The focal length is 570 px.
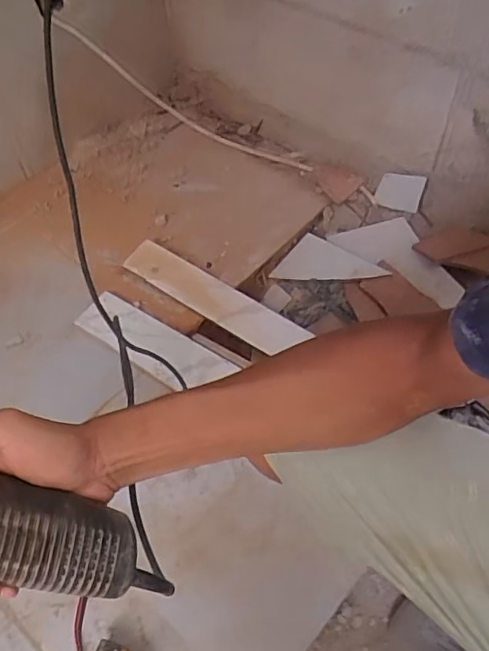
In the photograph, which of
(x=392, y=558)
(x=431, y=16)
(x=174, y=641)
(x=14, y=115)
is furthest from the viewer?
(x=14, y=115)

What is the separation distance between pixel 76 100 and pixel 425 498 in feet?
3.49

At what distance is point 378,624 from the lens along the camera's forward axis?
26.93 inches

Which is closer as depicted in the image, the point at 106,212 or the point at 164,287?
the point at 164,287

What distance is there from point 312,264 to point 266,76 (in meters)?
0.45

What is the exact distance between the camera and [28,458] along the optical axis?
1.165 ft

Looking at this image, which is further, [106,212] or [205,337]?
[106,212]

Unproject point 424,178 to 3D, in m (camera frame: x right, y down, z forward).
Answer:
(0.306, -0.251, 0.981)

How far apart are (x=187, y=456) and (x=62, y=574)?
11.5 centimetres

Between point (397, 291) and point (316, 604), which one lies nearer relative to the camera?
point (316, 604)

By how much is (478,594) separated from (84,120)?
3.799 feet

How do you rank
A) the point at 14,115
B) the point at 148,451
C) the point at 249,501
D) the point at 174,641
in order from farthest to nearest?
the point at 14,115 → the point at 249,501 → the point at 174,641 → the point at 148,451

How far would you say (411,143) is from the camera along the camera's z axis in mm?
948

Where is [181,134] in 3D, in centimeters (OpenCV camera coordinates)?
(-12.5, -37.9, 113.1)

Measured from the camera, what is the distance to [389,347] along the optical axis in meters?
0.44

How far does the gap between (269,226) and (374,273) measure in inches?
7.94

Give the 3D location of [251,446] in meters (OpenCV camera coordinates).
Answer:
(0.006, 0.093, 0.432)

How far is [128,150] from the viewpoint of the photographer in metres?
1.12

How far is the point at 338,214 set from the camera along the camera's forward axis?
1044 millimetres

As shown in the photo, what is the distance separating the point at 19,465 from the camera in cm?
35.7

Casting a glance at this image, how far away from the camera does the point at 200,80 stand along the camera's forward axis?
1178 mm

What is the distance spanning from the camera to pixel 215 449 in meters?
0.42

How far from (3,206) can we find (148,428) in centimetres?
82.1
